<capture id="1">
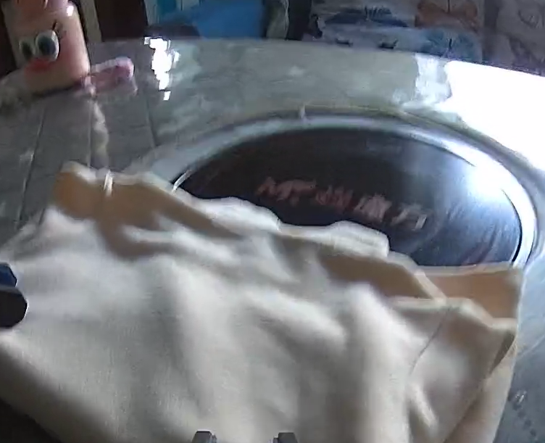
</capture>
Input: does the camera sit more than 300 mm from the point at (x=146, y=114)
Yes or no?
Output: yes
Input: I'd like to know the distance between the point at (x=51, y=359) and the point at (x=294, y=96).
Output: 370 mm
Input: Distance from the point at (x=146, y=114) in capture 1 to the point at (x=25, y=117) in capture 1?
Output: 167 mm
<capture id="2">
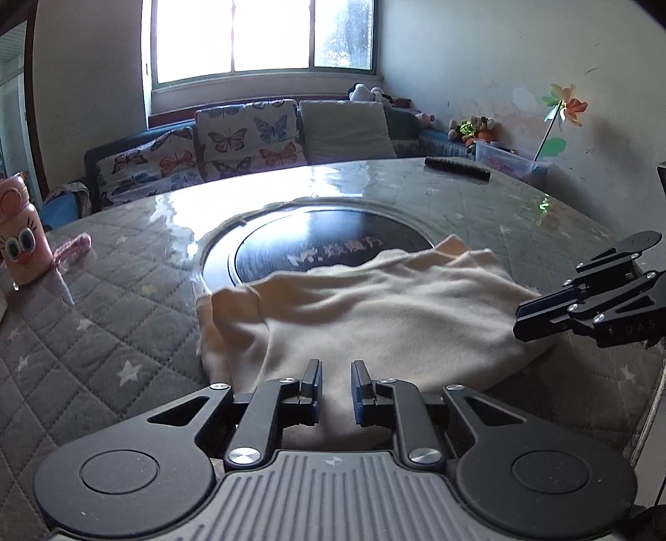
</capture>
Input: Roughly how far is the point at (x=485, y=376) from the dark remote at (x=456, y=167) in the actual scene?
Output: 625 mm
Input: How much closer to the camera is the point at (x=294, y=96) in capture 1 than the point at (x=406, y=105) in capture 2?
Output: 1808 mm
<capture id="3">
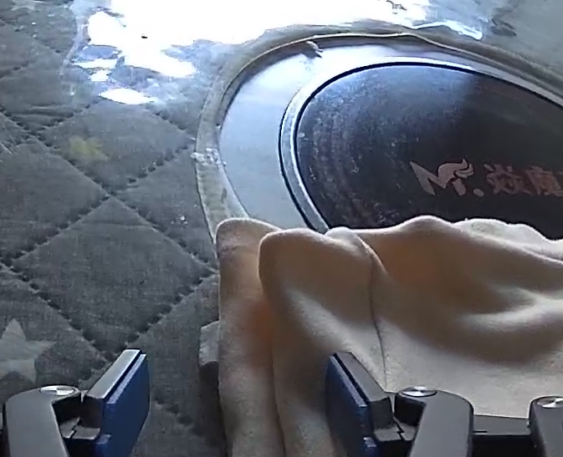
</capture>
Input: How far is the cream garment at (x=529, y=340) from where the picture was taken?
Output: 198 mm
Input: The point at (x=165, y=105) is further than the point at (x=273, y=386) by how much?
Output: 121 mm
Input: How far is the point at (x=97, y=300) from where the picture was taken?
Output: 206 mm
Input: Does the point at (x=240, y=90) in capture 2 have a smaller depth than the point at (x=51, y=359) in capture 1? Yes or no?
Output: no
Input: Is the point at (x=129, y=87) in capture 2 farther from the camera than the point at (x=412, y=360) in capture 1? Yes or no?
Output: yes
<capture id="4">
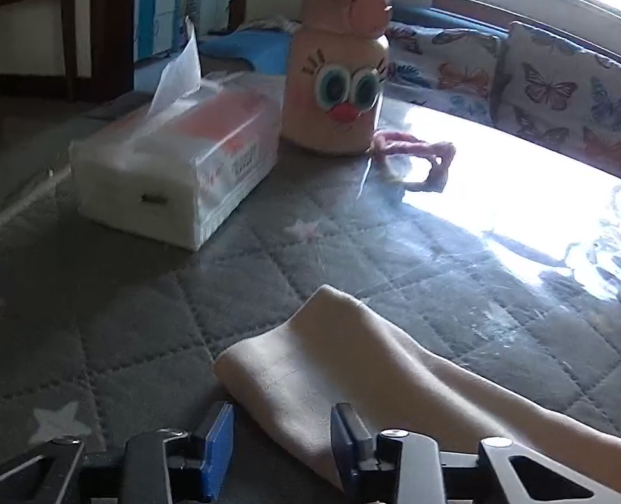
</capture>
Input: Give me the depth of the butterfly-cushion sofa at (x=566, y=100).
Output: 1525 mm
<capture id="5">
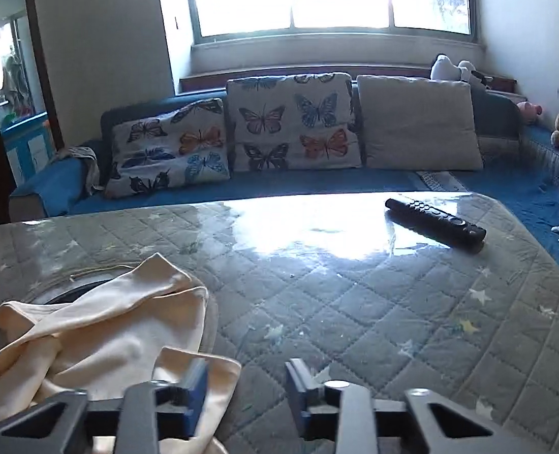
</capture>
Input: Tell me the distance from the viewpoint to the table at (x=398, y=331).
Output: 351 mm
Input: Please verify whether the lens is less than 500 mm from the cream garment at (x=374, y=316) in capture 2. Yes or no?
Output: yes
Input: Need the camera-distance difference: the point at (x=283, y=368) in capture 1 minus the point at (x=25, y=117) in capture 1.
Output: -360 mm
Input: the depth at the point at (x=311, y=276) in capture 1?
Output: 255 mm
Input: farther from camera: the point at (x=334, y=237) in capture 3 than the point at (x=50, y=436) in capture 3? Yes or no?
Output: yes
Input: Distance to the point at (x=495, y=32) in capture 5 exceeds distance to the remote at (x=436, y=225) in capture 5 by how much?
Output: 1572 mm
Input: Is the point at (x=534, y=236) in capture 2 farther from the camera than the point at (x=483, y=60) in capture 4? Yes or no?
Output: no
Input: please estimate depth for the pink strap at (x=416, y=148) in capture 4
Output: 397 mm
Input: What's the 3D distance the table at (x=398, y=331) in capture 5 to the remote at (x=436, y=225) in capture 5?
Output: 228 mm
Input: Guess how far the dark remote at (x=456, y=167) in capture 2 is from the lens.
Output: 660 mm
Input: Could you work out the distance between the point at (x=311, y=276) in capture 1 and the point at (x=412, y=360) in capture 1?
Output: 74 mm
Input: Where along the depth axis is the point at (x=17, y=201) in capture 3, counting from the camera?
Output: 233 mm
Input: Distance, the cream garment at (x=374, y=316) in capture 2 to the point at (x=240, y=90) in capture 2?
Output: 2652 mm
